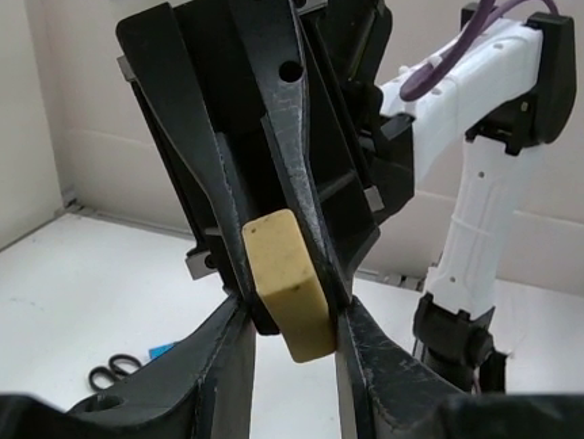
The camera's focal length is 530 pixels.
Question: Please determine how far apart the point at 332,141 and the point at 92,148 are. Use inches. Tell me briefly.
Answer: The real-world distance between the point at 332,141 and the point at 92,148 is approximately 38.4 inches.

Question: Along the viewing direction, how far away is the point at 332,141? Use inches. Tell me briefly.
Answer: Measured from the camera, the point at 332,141 is 7.2 inches away.

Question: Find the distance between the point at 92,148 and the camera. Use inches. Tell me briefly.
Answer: The point at 92,148 is at a depth of 41.9 inches.

